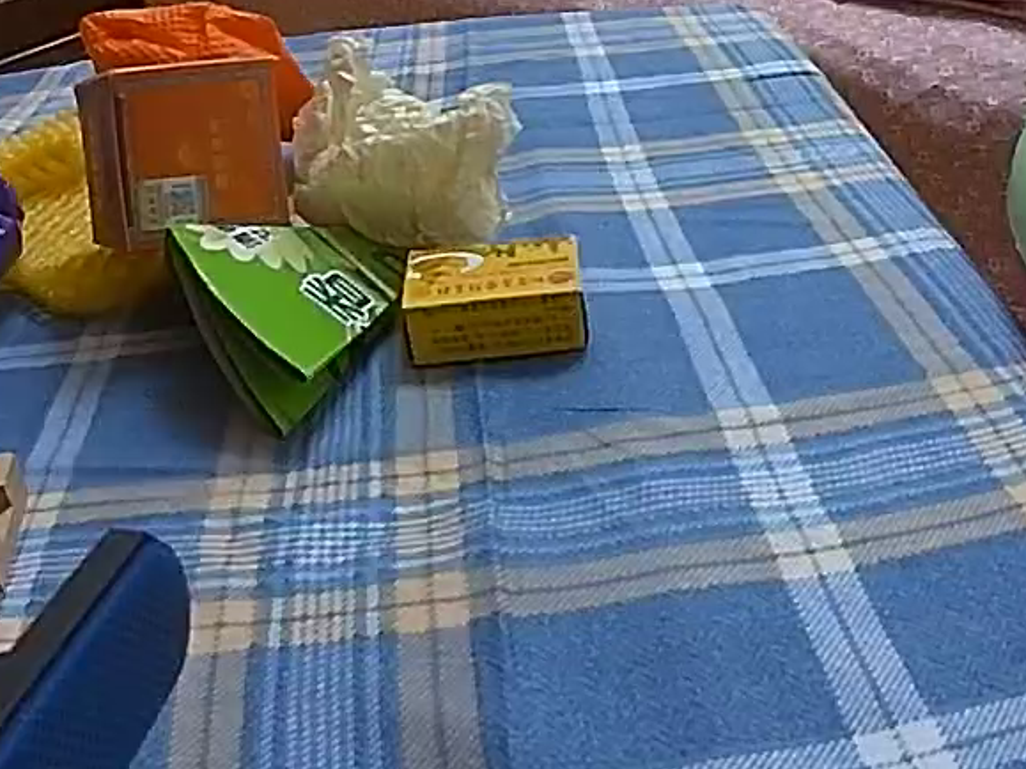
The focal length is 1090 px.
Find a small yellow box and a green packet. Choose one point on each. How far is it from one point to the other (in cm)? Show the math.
Small yellow box: pixel (497, 302), depth: about 24.0 cm
Green packet: pixel (272, 319), depth: about 22.2 cm
Gap across the image: about 4.7 cm
Depth gap = 24.0 - 22.2 = 1.8 cm
Total distance = sqrt(gap across the image^2 + depth gap^2) = sqrt(4.7^2 + 1.8^2) = 5.0 cm
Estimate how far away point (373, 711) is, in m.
0.157
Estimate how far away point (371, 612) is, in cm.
17.6
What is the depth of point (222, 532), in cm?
19.4
